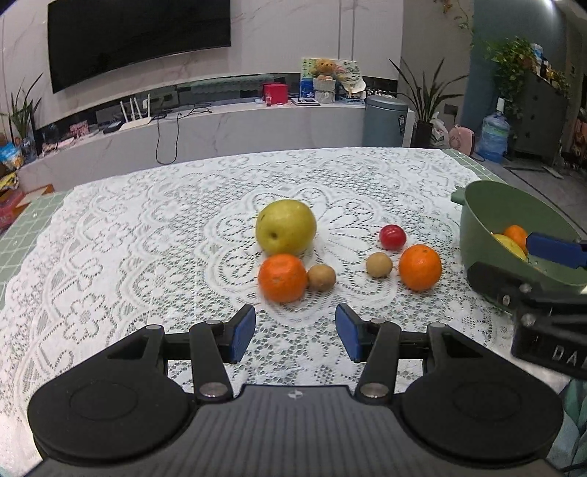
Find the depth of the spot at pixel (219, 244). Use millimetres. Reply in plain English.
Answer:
Relative to the camera, the spot at pixel (219, 244) sits at a depth of 308 millimetres.
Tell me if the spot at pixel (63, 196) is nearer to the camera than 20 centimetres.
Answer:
no
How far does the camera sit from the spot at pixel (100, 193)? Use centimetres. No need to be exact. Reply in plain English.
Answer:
In camera coordinates, the spot at pixel (100, 193) has a depth of 43 centimetres.
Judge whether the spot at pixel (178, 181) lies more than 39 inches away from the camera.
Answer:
no
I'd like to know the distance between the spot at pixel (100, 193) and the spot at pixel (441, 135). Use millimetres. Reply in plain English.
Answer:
Measured in 3D, the distance from the spot at pixel (100, 193) to the spot at pixel (441, 135) is 2114 millimetres.
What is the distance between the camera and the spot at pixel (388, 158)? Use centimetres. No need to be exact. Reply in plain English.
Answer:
The camera sees the spot at pixel (388, 158) at a depth of 53 centimetres.
